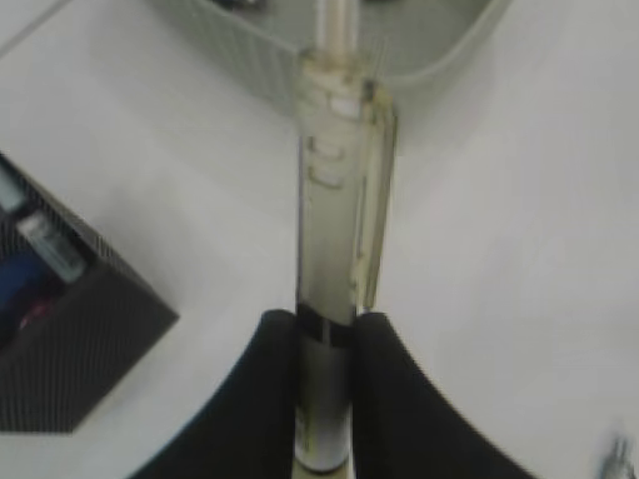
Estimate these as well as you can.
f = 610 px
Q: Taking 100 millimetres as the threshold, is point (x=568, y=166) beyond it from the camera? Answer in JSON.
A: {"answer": true}
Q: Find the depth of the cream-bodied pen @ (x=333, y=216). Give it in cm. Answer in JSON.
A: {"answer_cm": 9.1}
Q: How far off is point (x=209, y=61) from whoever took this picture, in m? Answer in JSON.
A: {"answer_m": 0.342}
